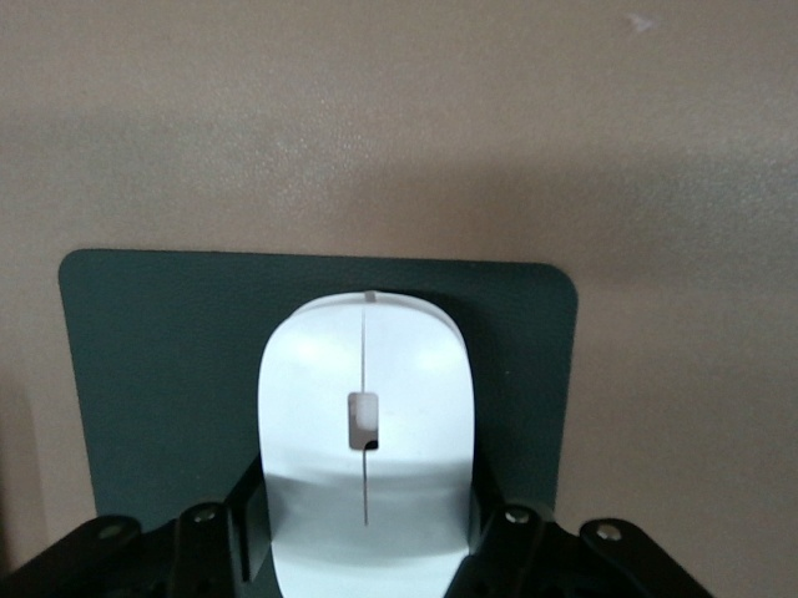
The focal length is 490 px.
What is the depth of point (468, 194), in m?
0.134
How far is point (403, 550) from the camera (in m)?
0.136
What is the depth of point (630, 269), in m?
0.134
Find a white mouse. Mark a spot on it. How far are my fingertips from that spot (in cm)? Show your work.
Where the fingertips would meet: pixel (372, 486), depth ≈ 16.4 cm
White mouse: pixel (367, 391), depth ≈ 12.7 cm
Ahead = object depth - fingertip depth = 12.7 - 16.4 = -3.7 cm
Right of the fingertips ≈ 0.1 cm
Down from the fingertips ≈ -3.9 cm
Total distance = √(ahead² + right² + down²) = √((-3.7)² + 0.1² + (-3.9)²) = 5.4 cm
